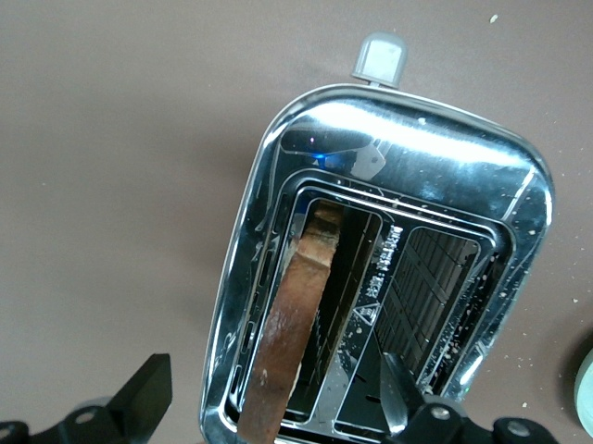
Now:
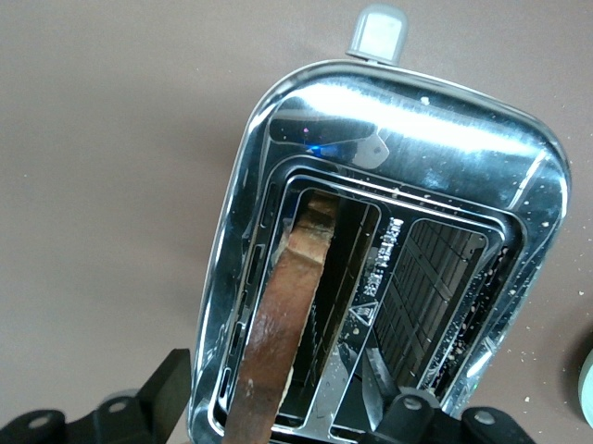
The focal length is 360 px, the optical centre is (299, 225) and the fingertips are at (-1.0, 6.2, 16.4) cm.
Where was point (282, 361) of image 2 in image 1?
[293, 353]
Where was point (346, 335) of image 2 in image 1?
[350, 334]
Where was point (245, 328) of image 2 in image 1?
[256, 328]
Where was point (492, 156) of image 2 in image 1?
[482, 171]
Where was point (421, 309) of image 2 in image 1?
[419, 312]
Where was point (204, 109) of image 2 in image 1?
[215, 122]
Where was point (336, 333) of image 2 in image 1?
[340, 333]
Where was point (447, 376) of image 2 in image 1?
[444, 374]
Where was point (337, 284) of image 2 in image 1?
[341, 288]
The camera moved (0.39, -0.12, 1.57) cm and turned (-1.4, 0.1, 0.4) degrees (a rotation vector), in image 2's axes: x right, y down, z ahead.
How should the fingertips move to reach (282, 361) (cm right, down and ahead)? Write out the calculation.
In image 1: (293, 353)
Lens distortion: small
With the camera's turn undone = (293, 353) rotated by (1.4, -0.1, -0.4) degrees = (293, 343)
Shift in y = 343 - 361 = -18 px
Pixels from centre = 343 - 225 = 118 px
Depth = (focal length * move down - pixels from centre * move ahead) / shift = (360 * (-0.12) - 118 * 1.57) / (-18) = (-43.2 - 185.26) / (-18) = -228.46 / (-18) = 12.7 cm
Right of the camera = (x - centre x) * depth / focal length = (282 - 299) * 12.7 / 360 = -0.6 cm
Down from the camera = (y - centre y) * depth / focal length = (361 - 225) * 12.7 / 360 = 4.8 cm
Offset = (right, down, depth) - fingertips = (-0.6, 4.8, 12.7) - (-1.0, 6.2, 16.4) = (0.4, -1.4, -3.7) cm
Would the fingertips close on that exact spot? maybe
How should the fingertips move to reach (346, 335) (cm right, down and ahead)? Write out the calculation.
In image 1: (350, 334)
Lens distortion: small
With the camera's turn undone = (350, 334) rotated by (1.4, -0.1, -0.4) degrees = (350, 324)
Shift in y = 324 - 335 = -11 px
Pixels from centre = 324 - 225 = 99 px
Depth = (focal length * move down - pixels from centre * move ahead) / shift = (360 * (-0.12) - 99 * 1.57) / (-11) = (-43.2 - 155.43) / (-11) = -198.63 / (-11) = 18.1 cm
Right of the camera = (x - centre x) * depth / focal length = (346 - 299) * 18.1 / 360 = 2.4 cm
Down from the camera = (y - centre y) * depth / focal length = (335 - 225) * 18.1 / 360 = 5.5 cm
Offset = (right, down, depth) - fingertips = (2.4, 5.5, 18.1) - (-1.0, 6.2, 16.4) = (3.4, -0.7, 1.7) cm
Would the fingertips close on that exact spot? no
